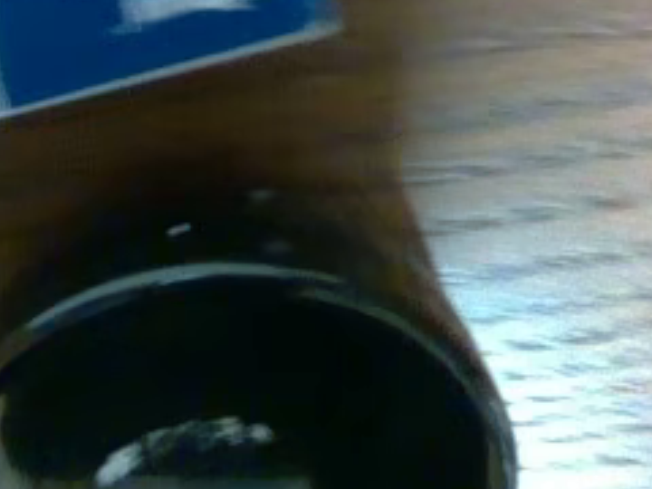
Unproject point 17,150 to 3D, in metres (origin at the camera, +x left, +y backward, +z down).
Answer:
(0.025, -0.070, -0.008)

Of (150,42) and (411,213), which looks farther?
(411,213)

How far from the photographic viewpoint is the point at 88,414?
69mm

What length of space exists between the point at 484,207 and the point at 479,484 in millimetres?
24

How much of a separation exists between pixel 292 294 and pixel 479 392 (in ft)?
0.066

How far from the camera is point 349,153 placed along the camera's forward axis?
2.96 inches

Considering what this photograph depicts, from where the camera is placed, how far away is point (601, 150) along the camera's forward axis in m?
0.079

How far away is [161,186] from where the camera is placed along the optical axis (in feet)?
0.240

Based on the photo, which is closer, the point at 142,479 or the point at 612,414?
the point at 142,479

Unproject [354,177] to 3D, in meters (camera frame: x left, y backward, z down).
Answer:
(-0.002, -0.076, -0.005)

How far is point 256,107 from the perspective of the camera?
72 mm

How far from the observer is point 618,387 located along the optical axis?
89 millimetres

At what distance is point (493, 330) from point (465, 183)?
0.015m

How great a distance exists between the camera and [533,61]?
0.246ft

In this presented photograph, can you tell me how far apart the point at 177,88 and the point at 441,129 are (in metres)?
0.022

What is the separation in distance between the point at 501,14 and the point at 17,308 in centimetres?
4.5

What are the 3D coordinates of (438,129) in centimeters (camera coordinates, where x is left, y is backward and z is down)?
(-0.9, -7.6, -0.9)

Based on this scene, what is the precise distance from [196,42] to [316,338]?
26 millimetres

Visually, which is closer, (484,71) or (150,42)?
(150,42)

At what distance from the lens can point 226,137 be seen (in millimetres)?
73

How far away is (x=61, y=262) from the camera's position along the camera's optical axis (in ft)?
0.236
